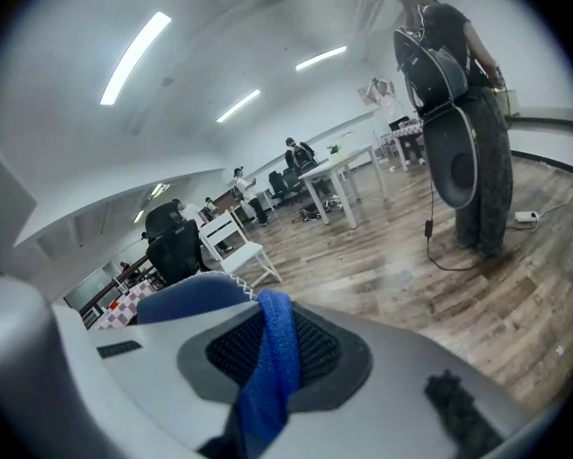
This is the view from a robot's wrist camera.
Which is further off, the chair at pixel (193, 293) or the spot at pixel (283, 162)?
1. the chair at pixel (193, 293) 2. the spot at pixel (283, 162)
2
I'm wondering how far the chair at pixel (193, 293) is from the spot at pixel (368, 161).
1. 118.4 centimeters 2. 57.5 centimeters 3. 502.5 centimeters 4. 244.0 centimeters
3
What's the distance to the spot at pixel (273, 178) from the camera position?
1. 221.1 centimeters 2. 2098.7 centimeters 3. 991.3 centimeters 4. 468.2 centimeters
4
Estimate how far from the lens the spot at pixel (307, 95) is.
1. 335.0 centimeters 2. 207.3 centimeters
1
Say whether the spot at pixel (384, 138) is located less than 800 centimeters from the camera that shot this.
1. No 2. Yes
2
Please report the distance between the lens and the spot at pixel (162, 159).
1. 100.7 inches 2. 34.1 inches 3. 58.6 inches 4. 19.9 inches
1
